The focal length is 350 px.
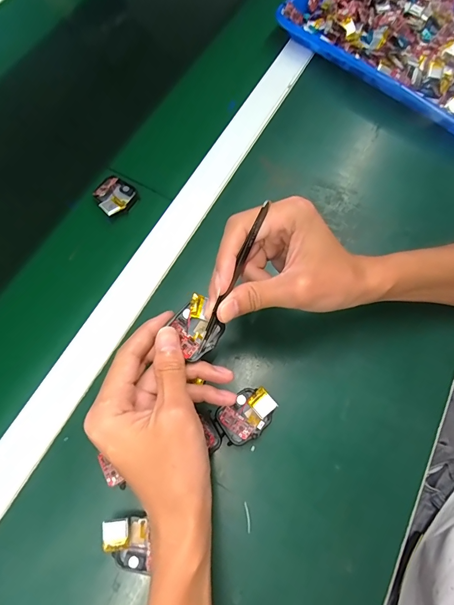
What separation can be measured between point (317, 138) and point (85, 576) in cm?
50.0

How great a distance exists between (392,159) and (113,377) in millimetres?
411

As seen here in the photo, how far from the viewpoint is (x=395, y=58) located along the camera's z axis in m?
0.451

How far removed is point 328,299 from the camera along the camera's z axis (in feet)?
0.836

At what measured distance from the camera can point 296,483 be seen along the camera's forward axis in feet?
1.002

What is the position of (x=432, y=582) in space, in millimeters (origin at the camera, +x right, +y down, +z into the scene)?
(185, 253, 320)

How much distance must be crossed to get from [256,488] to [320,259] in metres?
0.201

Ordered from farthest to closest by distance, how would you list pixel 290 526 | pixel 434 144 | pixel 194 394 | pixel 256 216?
pixel 434 144 → pixel 290 526 → pixel 194 394 → pixel 256 216

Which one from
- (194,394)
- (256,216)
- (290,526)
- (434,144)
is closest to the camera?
(256,216)

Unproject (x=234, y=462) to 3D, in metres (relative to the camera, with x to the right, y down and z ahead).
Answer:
(0.007, 0.140, 0.309)

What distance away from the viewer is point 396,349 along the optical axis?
346 millimetres

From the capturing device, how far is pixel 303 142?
1.423 feet

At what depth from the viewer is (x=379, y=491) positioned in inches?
11.90

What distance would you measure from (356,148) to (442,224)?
0.137 metres

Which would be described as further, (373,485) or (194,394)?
(373,485)

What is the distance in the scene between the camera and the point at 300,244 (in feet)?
0.827

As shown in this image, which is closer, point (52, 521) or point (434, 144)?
point (52, 521)

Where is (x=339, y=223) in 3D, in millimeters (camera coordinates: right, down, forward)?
(125, -88, 394)

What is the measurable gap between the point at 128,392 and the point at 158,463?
0.049 m

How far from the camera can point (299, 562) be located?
11.32 inches

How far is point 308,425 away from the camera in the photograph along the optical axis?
0.318 metres

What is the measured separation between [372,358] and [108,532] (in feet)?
0.890

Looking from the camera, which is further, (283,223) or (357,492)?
(357,492)
